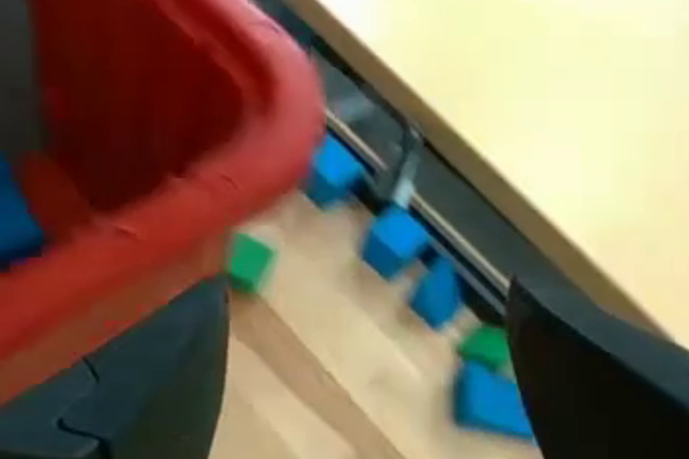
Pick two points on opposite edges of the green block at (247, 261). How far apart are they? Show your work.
Physical span ≈ 3.2 cm
Opposite edges: (236, 288), (256, 241)
Span in pixels = √((256 - 236)² + (288 - 241)²) = 51 px
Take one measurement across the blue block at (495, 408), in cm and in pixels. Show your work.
Physical span ≈ 3.2 cm
Opposite edges: (491, 430), (502, 376)
Span in pixels = √((502 - 491)² + (430 - 376)²) = 55 px
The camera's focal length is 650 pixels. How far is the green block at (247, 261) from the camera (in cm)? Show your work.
Distance = focal length · physical span / span in pixels = 650 · 3.2 / 51 = 40.8 cm
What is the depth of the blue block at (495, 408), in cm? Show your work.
Distance = focal length · physical span / span in pixels = 650 · 3.2 / 55 = 37.8 cm
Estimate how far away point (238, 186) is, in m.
0.188
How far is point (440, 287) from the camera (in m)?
0.406
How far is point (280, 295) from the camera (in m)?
0.392
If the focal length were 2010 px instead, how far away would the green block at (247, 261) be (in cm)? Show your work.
Distance = focal length · physical span / span in pixels = 2010 · 3.2 / 51 = 126.1 cm
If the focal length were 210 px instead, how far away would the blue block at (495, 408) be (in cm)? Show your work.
Distance = focal length · physical span / span in pixels = 210 · 3.2 / 55 = 12.2 cm
